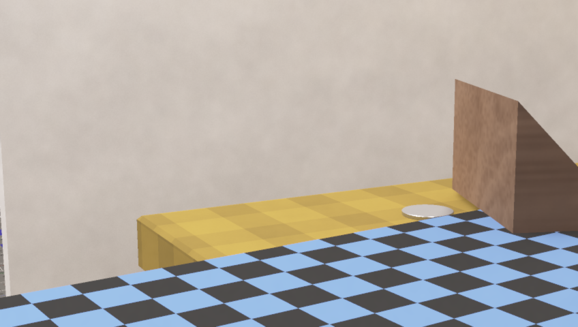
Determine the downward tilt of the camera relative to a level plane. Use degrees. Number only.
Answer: 11
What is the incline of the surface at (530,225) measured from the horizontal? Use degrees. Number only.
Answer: 90
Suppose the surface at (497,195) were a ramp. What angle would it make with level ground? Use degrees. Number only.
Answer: 90
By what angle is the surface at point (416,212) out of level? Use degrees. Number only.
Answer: 2
